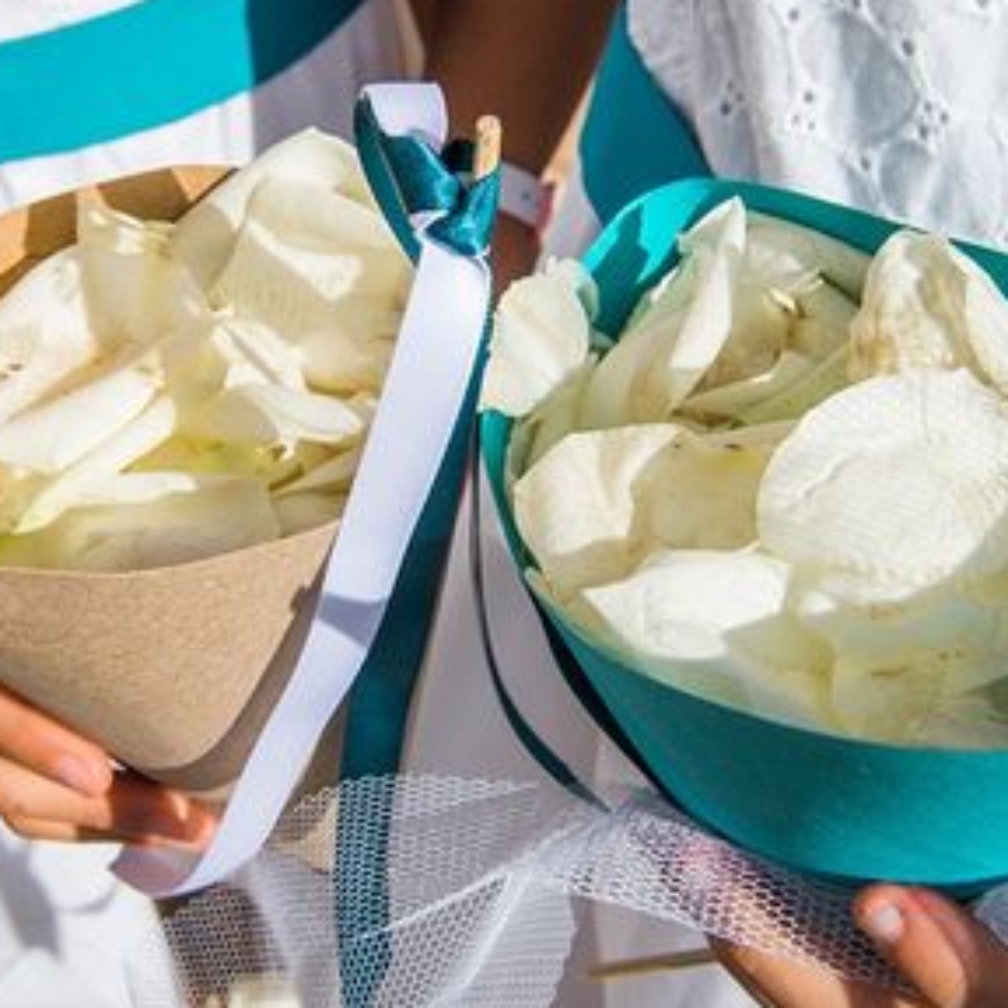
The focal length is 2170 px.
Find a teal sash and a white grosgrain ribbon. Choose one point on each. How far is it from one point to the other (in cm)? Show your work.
Teal sash: at (54, 61), depth ≈ 68.8 cm
White grosgrain ribbon: at (362, 533), depth ≈ 47.8 cm
Gap in the image plane ≈ 17.5 cm
Depth gap = 68.8 − 47.8 = 21.0 cm
Distance = √(gap in the image plane² + depth gap²) = √(17.5² + 21.0²) = 27.3 cm
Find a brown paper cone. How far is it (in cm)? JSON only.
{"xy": [8, 624], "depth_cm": 47.7}
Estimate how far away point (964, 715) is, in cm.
43.4
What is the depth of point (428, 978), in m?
0.51
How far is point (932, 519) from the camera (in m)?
0.44
